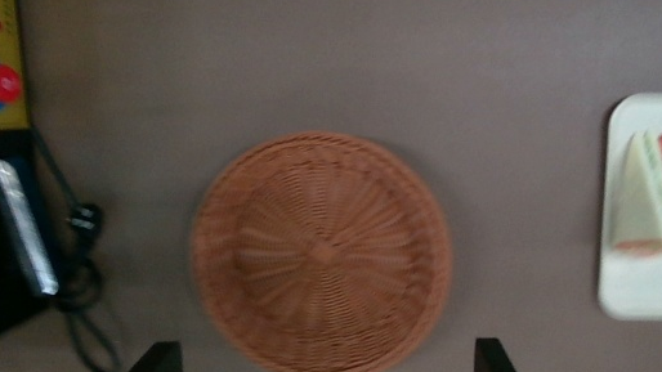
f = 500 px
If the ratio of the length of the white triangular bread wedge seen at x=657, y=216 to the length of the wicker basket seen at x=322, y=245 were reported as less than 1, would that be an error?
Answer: no
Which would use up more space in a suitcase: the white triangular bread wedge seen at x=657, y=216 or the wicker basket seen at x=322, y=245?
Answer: the wicker basket
